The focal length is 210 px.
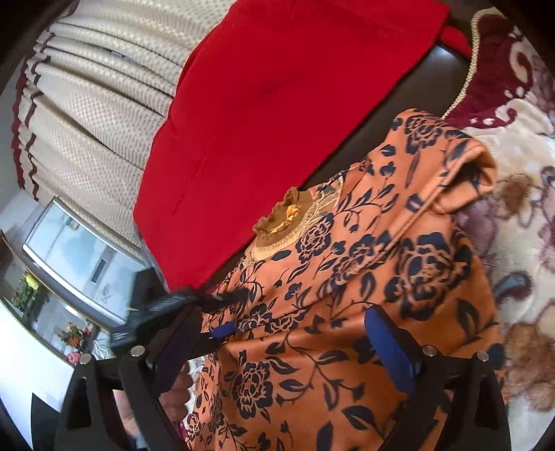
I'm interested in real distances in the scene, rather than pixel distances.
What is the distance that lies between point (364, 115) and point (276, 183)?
21.3 centimetres

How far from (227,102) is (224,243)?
358 mm

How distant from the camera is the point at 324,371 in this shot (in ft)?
0.512

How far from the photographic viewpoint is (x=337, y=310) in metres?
0.183

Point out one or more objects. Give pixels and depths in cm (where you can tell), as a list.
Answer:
- patterned blanket [520,243]
- orange floral garment [364,295]: 16.7 cm
- red cloth [278,121]: 36.8 cm

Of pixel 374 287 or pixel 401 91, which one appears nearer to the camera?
pixel 374 287

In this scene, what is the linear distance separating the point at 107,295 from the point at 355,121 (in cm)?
164.8

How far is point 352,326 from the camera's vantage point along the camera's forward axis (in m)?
0.154

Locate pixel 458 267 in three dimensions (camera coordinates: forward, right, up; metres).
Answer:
(0.111, 0.126, -0.019)

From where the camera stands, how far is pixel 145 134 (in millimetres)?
758

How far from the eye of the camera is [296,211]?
366 millimetres

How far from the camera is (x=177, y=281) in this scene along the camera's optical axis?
2.597ft

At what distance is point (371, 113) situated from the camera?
288mm

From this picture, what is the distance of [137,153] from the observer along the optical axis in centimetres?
82.0

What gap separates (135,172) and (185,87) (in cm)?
66.6

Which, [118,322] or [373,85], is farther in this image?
[118,322]

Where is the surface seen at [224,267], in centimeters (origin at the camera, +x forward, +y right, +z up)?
(58.7, -15.7, -7.4)

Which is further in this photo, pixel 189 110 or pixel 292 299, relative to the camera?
pixel 189 110
